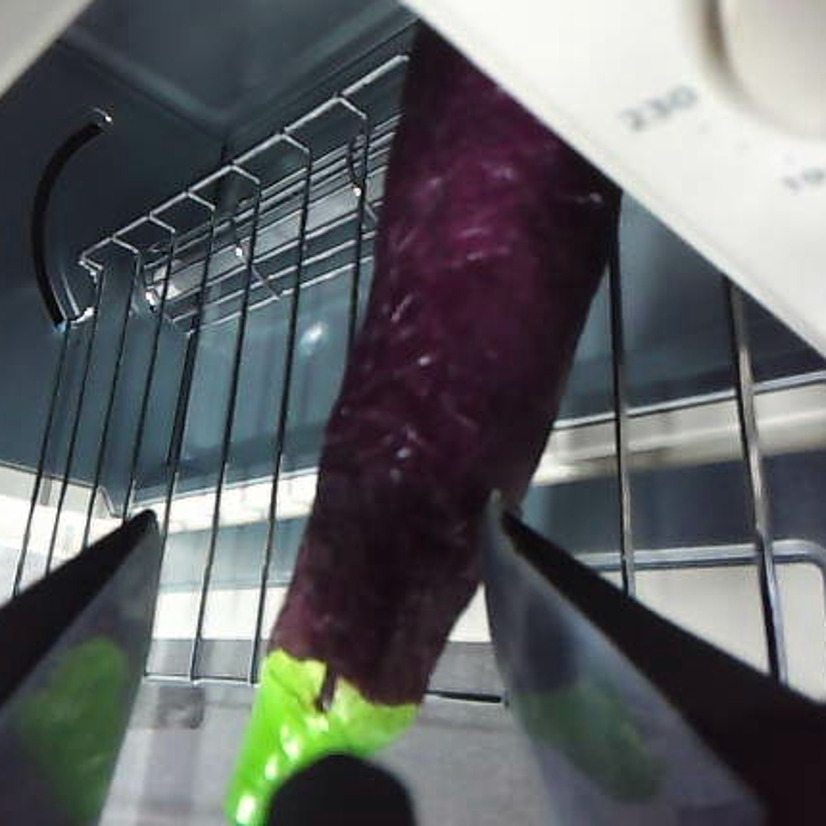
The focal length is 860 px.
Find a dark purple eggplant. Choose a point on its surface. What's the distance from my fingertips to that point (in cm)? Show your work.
Where the fingertips would meet: at (327, 529), depth ≈ 13.4 cm
Dark purple eggplant: at (467, 367), depth ≈ 13.0 cm
Ahead = object depth - fingertip depth = 13.0 - 13.4 = -0.4 cm
Right of the fingertips ≈ 2.1 cm
Down from the fingertips ≈ -2.5 cm
Straight-line distance = √(ahead² + right² + down²) = √((-0.4)² + 2.1² + (-2.5)²) = 3.3 cm
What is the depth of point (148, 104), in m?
0.365
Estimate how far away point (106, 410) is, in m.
0.344
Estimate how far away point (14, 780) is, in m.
0.082
